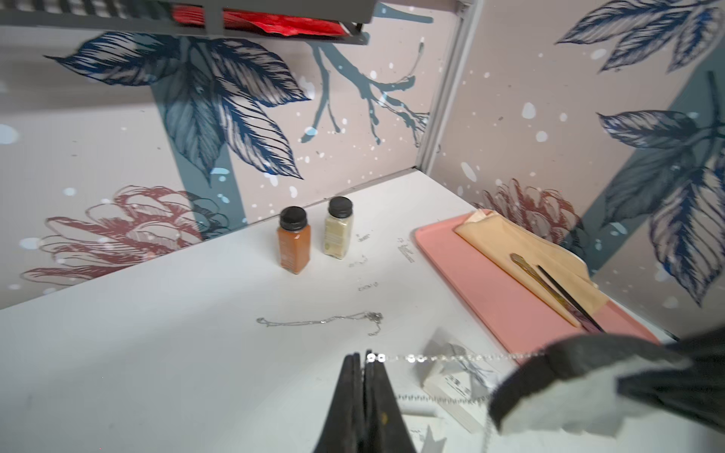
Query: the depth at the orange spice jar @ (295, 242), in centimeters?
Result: ~39.8 cm
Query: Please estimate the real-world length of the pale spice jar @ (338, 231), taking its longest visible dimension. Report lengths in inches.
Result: ~4.4 in
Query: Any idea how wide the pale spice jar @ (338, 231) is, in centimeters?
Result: ~4.8 cm
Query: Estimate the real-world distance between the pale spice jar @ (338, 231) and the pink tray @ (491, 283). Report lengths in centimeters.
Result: ~30.6 cm
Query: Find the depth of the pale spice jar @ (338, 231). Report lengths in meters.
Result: ~0.441 m
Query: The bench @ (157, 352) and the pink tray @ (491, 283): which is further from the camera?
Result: The pink tray
